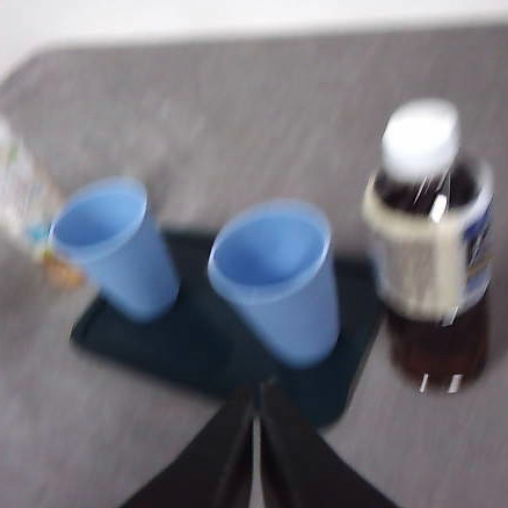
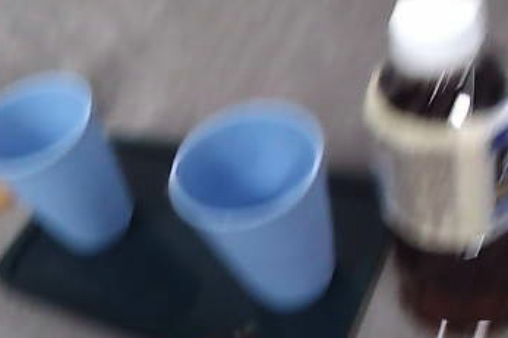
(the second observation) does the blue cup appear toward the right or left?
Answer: Left.
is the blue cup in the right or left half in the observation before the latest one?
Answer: Left.
